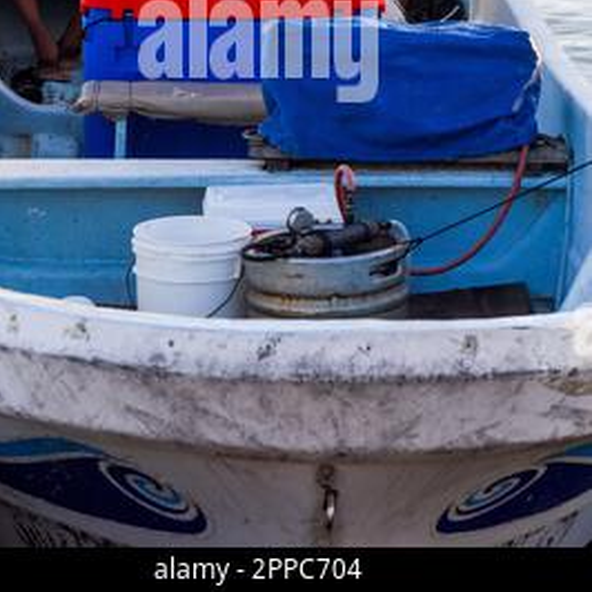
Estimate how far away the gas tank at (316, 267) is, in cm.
1000.0
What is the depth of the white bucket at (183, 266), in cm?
1028.1
